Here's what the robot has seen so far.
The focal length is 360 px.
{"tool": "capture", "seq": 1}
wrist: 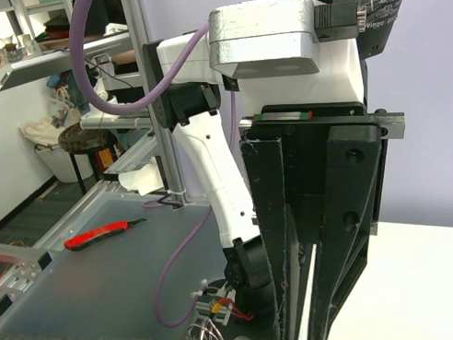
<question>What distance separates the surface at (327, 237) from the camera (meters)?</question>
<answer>0.173</answer>
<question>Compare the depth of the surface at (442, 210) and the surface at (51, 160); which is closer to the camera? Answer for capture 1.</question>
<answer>surface at (442, 210)</answer>
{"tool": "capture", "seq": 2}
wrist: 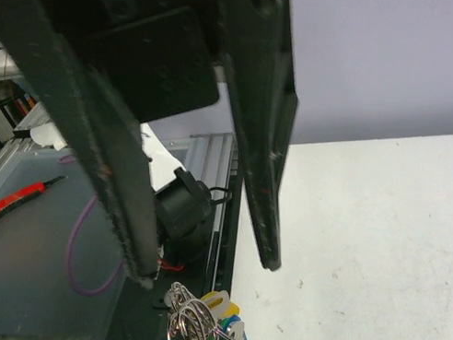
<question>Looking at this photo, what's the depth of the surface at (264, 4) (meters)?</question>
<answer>0.092</answer>
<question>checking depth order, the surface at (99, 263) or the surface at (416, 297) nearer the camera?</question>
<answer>surface at (416, 297)</answer>
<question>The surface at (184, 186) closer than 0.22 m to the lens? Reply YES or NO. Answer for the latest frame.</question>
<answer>NO.</answer>
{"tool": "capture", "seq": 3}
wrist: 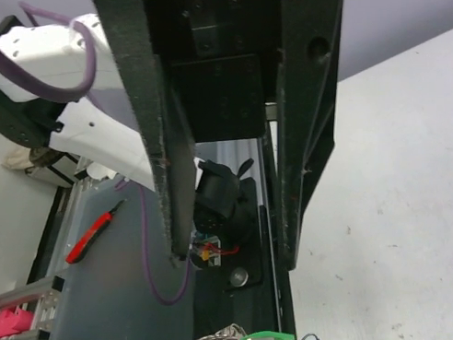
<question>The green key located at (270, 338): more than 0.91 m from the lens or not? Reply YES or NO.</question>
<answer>NO.</answer>
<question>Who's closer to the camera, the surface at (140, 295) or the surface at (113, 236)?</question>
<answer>surface at (140, 295)</answer>
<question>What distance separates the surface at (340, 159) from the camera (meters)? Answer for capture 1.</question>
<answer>0.163</answer>
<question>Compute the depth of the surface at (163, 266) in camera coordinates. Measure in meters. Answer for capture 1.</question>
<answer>0.681</answer>
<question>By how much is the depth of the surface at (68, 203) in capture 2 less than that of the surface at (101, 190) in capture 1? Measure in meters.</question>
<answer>0.234</answer>
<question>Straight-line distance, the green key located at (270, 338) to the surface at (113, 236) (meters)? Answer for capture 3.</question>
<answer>0.443</answer>
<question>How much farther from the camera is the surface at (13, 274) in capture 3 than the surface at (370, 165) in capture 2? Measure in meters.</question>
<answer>1.317</answer>
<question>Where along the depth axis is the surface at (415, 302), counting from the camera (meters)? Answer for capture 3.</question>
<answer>0.403</answer>
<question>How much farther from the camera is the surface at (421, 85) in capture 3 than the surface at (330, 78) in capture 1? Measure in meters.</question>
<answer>0.396</answer>
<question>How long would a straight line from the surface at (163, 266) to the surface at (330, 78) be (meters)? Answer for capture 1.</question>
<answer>0.586</answer>
